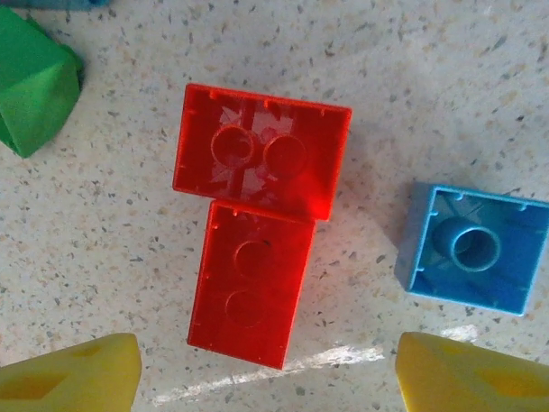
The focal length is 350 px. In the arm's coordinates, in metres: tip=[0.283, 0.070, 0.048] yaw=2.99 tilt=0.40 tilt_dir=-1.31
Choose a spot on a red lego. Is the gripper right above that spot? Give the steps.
Red lego: pixel (255, 254)
Where the gripper would land: (275, 328)
Gap right in the picture ≈ -0.006 m
Gap up in the picture ≈ 0.023 m
Picture right, in the arm's axes = (cos(yaw), sin(yaw)) = (cos(2.99), sin(2.99)) = (-0.989, 0.151)
Picture up, in the arm's axes = (-sin(yaw), cos(yaw)) = (-0.151, -0.989)
Move = gap right · picture right + gap up · picture up = -0.006 · (-0.989, 0.151) + 0.023 · (-0.151, -0.989) = (0.002, -0.024) m
Target = tip + move = (0.283, 0.070) + (0.002, -0.024) = (0.285, 0.046) m
Length of the move = √(0.002² + (-0.024)²) = 0.024 m
Lined up (within 0.02 m)? 0.024 ≥ 0.02, so no
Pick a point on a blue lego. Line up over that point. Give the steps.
Blue lego: pixel (473, 243)
Where the gripper would land: (275, 328)
Gap right in the picture ≈ 0.059 m
Gap up in the picture ≈ 0.026 m
Picture right, in the arm's axes = (cos(yaw), sin(yaw)) = (cos(2.99), sin(2.99)) = (-0.989, 0.151)
Picture up, in the arm's axes = (-sin(yaw), cos(yaw)) = (-0.151, -0.989)
Move = gap right · picture right + gap up · picture up = 0.059 · (-0.989, 0.151) + 0.026 · (-0.151, -0.989) = (-0.062, -0.017) m
Target = tip + move = (0.283, 0.070) + (-0.062, -0.017) = (0.221, 0.053) m
Length of the move = √((-0.062)² + (-0.017)²) = 0.064 m
Lined up before moving (within 0.02 m)? 0.064 ≥ 0.02, so no
